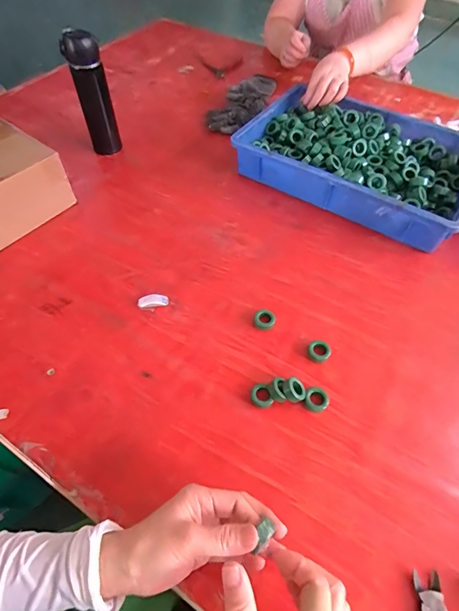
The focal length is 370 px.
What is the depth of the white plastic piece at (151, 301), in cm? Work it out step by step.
Edge pixels: (137, 304), (168, 299)
Real size: about 4.9 cm
Size in the image = sqrt((168 - 137)^2 + (304 - 299)^2) = 31 px
Distance = focal length * real size / size in the image = 370 * 4.9 / 31 = 58.5 cm
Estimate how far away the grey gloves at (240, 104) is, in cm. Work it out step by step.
Edge pixels: (212, 132), (268, 77)
Real size: about 19.4 cm
Size in the image = sqrt((268 - 212)^2 + (132 - 77)^2) = 78 px
Distance = focal length * real size / size in the image = 370 * 19.4 / 78 = 92.0 cm
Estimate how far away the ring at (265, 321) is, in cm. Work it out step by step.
Edge pixels: (253, 320), (275, 320)
Real size: about 3.3 cm
Size in the image = 275 - 253 = 22 px
Distance = focal length * real size / size in the image = 370 * 3.3 / 22 = 55.5 cm
